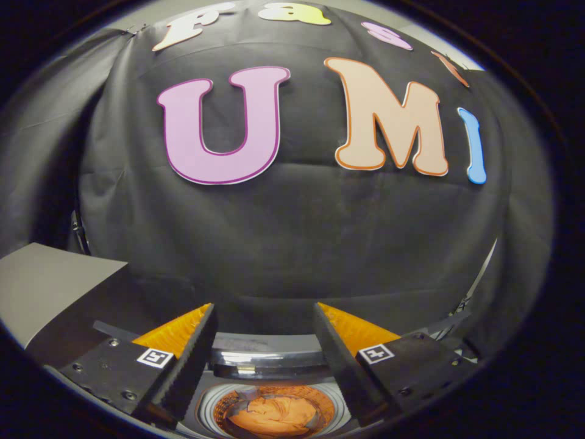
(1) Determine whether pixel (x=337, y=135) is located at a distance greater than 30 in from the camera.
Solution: nope
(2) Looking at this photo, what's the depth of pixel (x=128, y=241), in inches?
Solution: 16.0 in
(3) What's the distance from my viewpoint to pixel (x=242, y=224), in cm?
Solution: 40.7 cm
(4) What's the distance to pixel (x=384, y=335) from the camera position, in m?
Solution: 0.086 m
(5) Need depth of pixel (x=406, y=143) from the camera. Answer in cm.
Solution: 34.0 cm
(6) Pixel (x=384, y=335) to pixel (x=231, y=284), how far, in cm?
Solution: 43.4 cm
